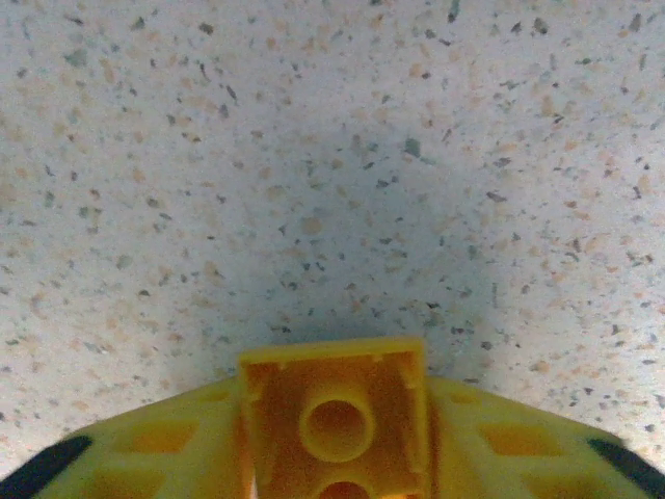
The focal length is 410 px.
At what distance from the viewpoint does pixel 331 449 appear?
0.074 m

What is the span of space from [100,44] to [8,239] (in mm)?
47

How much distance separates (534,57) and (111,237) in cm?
9.7

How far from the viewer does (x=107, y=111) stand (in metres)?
0.084

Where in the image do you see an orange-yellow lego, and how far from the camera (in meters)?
[333,416], 0.078 meters

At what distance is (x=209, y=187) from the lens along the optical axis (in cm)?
8.6

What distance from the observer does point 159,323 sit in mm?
91

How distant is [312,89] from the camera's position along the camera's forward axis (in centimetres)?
8.3

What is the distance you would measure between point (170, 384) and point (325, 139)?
6.6cm

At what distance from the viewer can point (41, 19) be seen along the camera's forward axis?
0.266 ft

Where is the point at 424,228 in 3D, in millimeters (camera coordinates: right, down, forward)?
(20, -4, 88)

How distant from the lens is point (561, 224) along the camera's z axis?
0.087 m

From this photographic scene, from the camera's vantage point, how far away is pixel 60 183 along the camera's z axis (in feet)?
0.283

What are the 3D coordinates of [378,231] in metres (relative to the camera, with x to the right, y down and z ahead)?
(0.010, -0.004, 0.088)

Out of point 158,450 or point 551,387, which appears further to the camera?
point 551,387

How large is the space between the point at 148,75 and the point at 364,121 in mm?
46

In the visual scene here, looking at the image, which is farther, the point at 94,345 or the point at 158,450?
the point at 94,345
